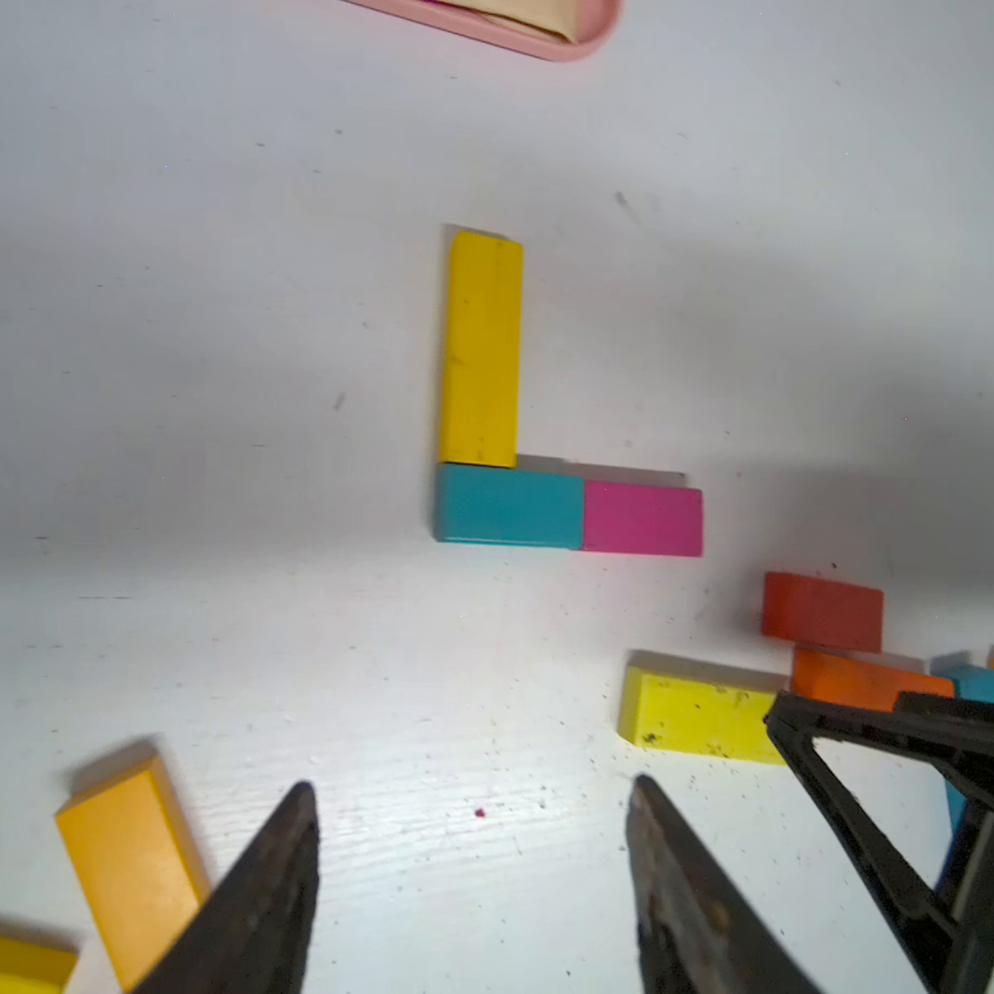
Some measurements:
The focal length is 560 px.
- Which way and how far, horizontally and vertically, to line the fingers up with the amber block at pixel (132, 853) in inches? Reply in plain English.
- For a straight-on approach to the amber block at pixel (132, 853), shift the end effector 4.2 inches left and 3.6 inches down.
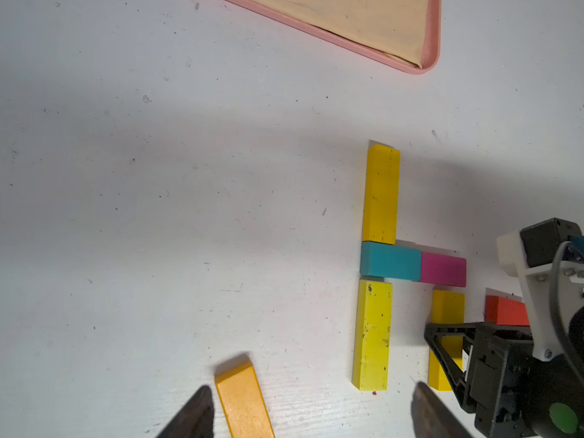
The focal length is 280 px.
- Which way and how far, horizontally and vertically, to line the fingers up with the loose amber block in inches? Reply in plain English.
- For a straight-on approach to the loose amber block, shift the end effector 1.9 inches left and 4.6 inches down.
